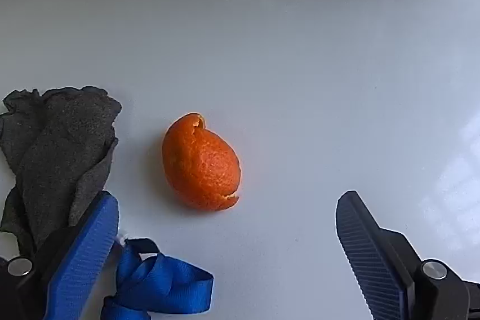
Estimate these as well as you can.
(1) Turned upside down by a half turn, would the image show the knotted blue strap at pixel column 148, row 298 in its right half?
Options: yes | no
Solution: yes
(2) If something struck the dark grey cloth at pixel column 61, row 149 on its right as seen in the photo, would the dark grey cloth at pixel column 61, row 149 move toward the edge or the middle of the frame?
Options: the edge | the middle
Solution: the edge
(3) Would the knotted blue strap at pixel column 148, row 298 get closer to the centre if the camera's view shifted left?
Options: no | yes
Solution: yes
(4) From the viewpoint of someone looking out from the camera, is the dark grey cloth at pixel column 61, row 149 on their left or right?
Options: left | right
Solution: left
